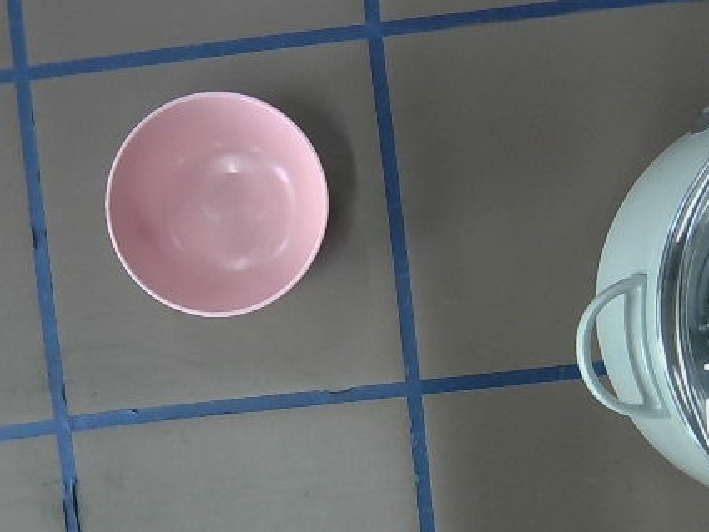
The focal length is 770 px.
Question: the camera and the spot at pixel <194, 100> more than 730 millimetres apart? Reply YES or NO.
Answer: NO

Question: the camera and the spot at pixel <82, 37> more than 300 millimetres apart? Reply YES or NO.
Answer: YES

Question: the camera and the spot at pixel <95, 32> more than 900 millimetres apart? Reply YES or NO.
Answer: NO

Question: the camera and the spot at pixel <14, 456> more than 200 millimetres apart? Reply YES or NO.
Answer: YES

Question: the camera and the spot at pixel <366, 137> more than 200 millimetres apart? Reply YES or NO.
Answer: YES

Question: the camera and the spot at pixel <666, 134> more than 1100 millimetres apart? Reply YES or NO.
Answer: NO

